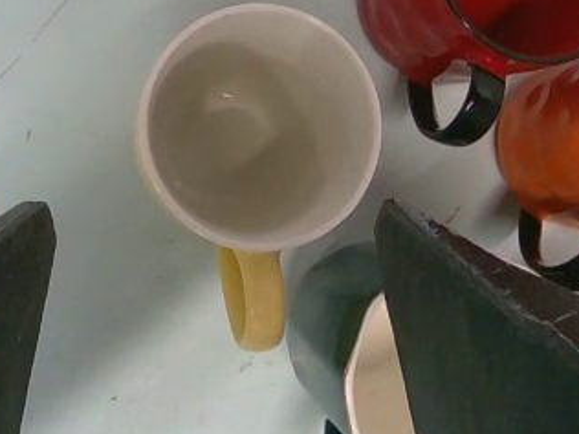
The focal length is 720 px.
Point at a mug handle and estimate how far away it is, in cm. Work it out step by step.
Pixel: (253, 277)
Edges: (248, 253), (260, 350)
Size in pixels = √((260 − 248)² + (350 − 253)²) = 98 px
True size ≈ 3.4 cm
Depth = focal length × true size ÷ size in pixels = 720 × 3.4 ÷ 98 = 25.0 cm
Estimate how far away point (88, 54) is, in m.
0.32
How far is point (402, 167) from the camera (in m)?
0.34
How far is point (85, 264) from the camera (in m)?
0.32
